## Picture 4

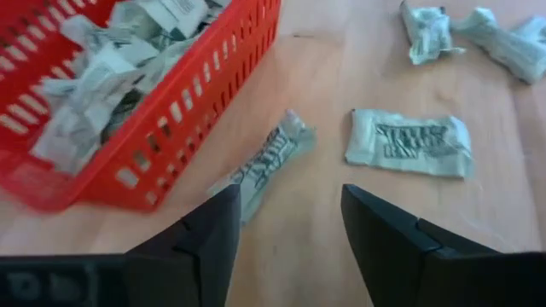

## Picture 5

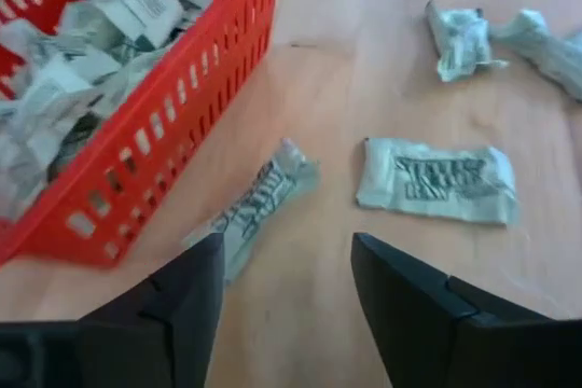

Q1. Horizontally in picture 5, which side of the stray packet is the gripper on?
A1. left

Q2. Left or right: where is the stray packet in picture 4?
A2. right

